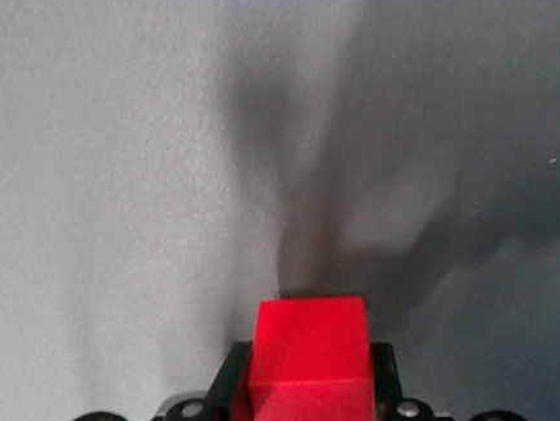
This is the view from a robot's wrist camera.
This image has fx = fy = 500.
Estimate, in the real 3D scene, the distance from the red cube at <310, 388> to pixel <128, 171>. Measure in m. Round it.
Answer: 0.08 m.
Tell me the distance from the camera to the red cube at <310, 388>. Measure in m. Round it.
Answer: 0.13 m.
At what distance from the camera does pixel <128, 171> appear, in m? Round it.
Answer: 0.16 m.
